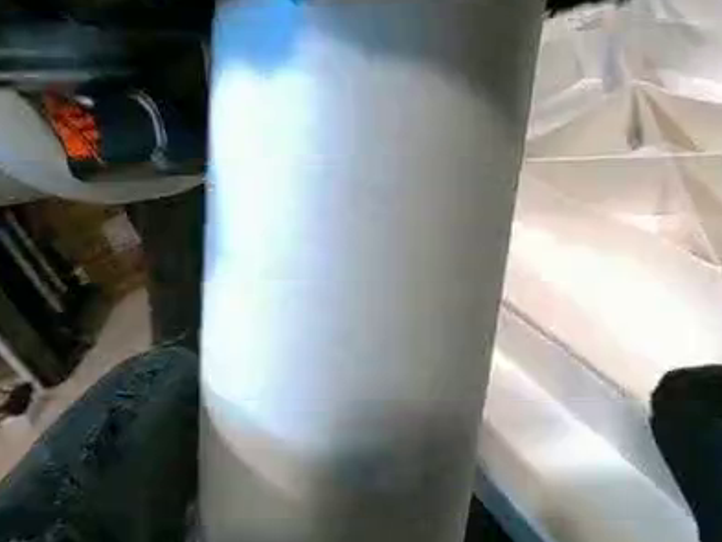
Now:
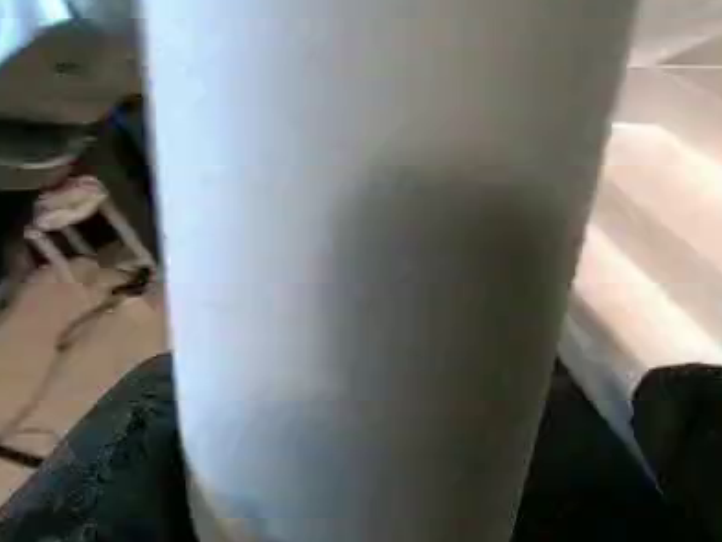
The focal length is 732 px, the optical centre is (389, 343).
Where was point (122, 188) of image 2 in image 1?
out of view
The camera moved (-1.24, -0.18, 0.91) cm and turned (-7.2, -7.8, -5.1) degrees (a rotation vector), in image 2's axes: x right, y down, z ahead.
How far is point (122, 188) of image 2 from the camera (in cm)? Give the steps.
In image 1: out of view, so can't triangulate
Depth by eye ≈ 218.3 cm
